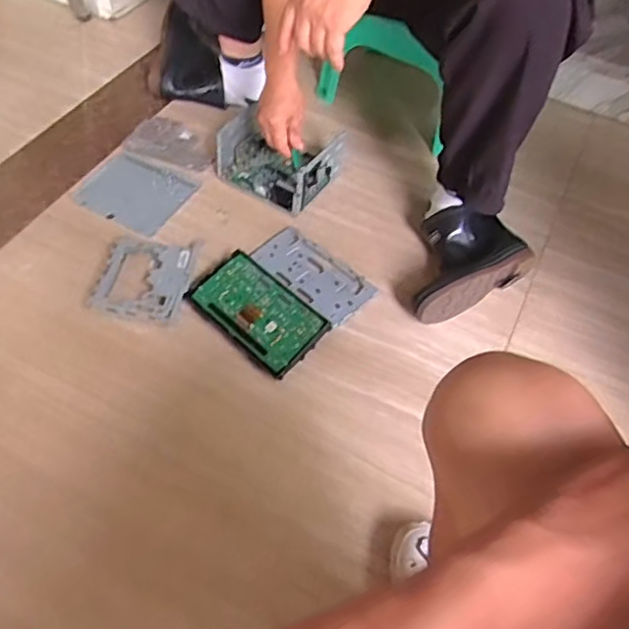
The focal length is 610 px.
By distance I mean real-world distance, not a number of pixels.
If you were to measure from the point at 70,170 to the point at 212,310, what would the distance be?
0.41 meters

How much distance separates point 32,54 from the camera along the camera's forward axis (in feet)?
4.23

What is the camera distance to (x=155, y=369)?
2.821 ft

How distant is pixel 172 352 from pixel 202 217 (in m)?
0.28

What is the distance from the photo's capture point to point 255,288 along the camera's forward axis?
3.031ft

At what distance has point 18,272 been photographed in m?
0.93

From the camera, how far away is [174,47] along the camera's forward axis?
45.46 inches

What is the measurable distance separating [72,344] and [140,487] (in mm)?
238

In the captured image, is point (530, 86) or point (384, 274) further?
point (384, 274)

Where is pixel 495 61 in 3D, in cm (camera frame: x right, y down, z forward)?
(21.0, -29.3, 70.5)

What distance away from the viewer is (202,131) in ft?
3.77

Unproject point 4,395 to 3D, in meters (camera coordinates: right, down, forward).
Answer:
(-0.413, 0.108, 0.811)

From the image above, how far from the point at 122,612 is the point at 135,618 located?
0.053 ft

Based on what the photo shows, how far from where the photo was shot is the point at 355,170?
1118 millimetres

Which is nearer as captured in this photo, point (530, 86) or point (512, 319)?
point (530, 86)

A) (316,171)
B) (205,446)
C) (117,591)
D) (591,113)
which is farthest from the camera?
(591,113)

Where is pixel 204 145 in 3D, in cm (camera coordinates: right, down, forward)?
(-20.2, -31.1, 112.3)

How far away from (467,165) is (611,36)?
0.69 meters

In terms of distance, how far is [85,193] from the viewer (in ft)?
3.46

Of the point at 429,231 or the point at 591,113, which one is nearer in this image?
the point at 429,231

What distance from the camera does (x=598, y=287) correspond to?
100.2 centimetres

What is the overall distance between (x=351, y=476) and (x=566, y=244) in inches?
22.37

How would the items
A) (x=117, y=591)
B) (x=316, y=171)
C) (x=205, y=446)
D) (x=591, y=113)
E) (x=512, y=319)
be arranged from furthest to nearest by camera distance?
(x=591, y=113) > (x=316, y=171) > (x=512, y=319) > (x=205, y=446) > (x=117, y=591)
